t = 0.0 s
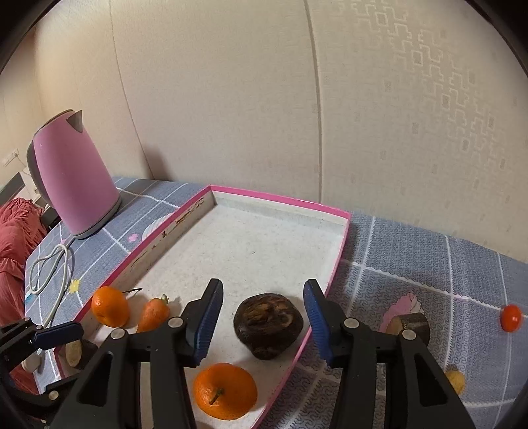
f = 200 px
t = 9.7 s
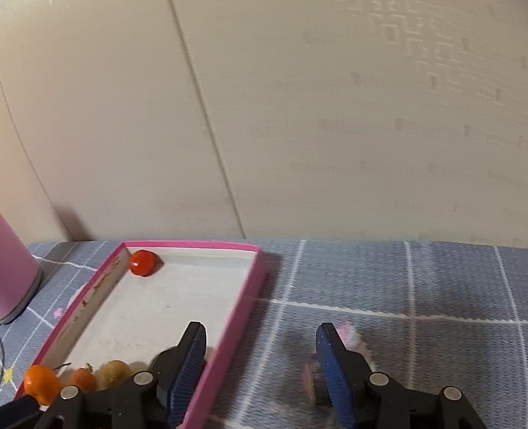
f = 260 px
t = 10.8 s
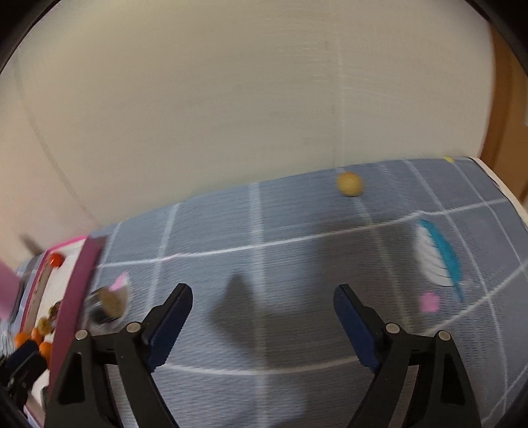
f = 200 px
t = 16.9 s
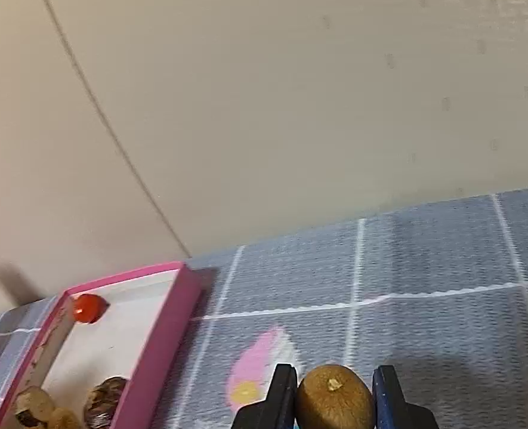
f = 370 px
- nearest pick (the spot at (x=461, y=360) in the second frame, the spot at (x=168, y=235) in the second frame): The spot at (x=461, y=360) in the second frame
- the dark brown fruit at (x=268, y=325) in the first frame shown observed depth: 120 mm
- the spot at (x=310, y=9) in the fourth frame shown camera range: 209 mm
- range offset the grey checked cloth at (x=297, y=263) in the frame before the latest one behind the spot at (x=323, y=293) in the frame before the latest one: 21 mm
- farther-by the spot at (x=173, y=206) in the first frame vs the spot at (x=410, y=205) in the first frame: 106 mm
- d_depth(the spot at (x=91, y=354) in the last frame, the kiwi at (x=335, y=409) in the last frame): 197 mm
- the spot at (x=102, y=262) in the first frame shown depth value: 225 mm
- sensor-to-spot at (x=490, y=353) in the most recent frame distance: 143 mm
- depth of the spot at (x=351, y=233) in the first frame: 202 mm
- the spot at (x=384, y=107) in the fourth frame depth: 234 mm
